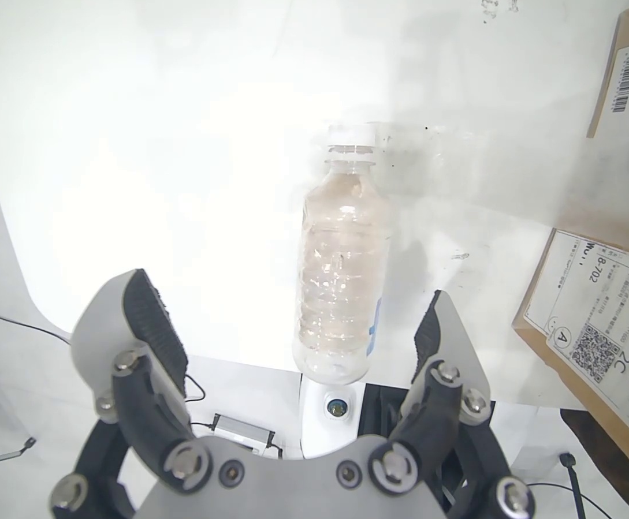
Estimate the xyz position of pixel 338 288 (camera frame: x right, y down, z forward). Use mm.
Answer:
(16, 19, 184)

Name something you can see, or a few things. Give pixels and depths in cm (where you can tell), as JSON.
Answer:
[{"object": "white bench", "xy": [164, 115], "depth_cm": 20.3}, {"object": "clear plastic bottle", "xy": [343, 261]}]

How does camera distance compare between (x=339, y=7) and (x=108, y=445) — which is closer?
(x=108, y=445)

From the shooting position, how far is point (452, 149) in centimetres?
20.3

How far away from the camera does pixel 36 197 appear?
0.231 metres

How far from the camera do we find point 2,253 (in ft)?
3.148

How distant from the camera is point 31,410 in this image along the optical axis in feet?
4.144

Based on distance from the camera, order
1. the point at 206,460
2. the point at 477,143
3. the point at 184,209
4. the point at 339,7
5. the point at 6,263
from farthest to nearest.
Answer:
the point at 6,263, the point at 184,209, the point at 477,143, the point at 339,7, the point at 206,460

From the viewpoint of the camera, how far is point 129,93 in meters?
0.198

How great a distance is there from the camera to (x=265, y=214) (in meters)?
0.226

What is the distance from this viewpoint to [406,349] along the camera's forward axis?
0.877 ft

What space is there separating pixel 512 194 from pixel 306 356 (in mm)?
194

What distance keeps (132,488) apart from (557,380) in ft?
6.629

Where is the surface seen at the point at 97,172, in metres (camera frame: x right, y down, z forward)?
(-0.185, -0.075, 0.220)

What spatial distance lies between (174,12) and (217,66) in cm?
4.4

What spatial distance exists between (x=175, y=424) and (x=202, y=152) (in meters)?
0.199

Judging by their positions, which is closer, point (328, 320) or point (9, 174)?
point (328, 320)

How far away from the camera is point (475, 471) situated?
7.3 centimetres
